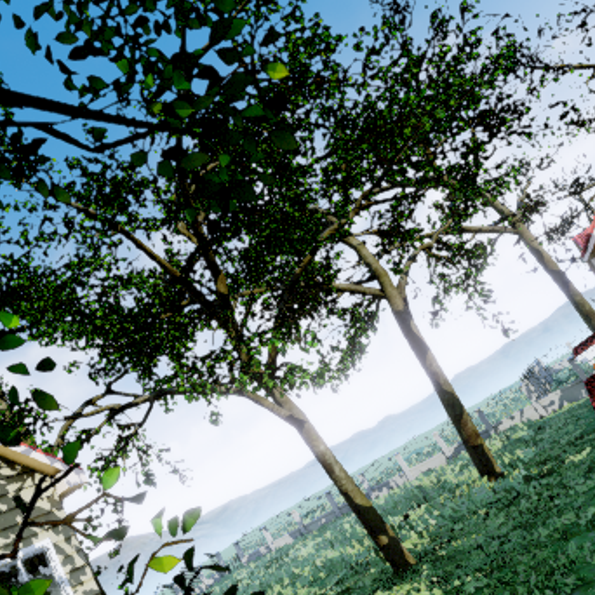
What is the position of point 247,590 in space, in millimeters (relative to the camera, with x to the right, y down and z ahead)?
(-3088, 17137, 31376)

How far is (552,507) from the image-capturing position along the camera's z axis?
17.6 m

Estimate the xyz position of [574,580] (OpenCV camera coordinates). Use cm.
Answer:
(539, 572, 1189)

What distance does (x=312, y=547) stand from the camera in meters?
34.0

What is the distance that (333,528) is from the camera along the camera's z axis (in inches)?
1539

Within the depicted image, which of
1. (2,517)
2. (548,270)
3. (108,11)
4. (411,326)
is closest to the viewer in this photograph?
(108,11)

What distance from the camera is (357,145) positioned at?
28.3 meters

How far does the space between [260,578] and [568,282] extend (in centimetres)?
3099

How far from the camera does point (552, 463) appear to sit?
23.0 m

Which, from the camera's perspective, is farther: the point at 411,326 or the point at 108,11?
the point at 411,326

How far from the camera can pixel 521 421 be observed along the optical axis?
38614 millimetres

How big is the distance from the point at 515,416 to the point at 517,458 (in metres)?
11.6

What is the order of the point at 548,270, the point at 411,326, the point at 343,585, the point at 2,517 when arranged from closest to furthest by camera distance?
the point at 2,517 < the point at 343,585 < the point at 411,326 < the point at 548,270

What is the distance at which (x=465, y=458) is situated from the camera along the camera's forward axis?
36300mm

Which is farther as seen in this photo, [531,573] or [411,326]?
[411,326]

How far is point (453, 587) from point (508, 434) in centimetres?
2341

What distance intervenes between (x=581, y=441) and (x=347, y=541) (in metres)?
12.2

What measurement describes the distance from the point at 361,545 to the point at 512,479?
7588 mm

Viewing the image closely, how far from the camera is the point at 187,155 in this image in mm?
2216

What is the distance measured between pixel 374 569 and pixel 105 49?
2184 cm

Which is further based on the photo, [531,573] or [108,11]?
[531,573]

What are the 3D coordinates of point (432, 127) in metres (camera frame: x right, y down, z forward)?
(4.40, -5.80, 20.76)

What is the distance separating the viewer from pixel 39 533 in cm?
806
